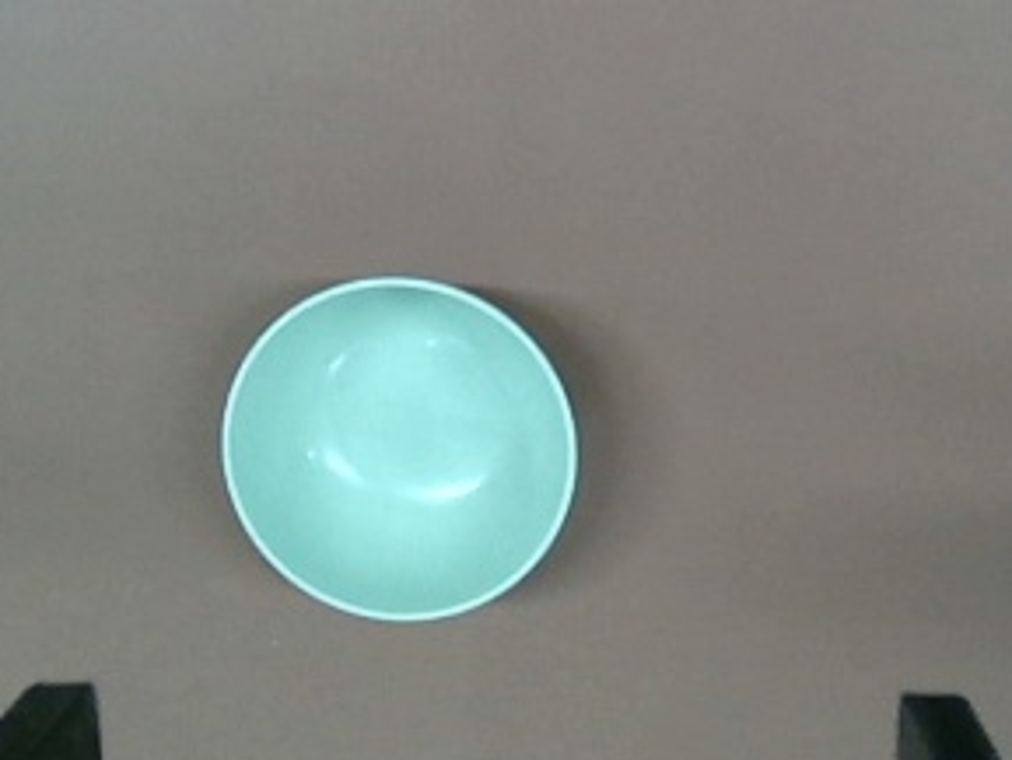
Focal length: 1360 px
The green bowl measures 13.7 centimeters across.
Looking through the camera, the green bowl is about 56.4 centimeters away.
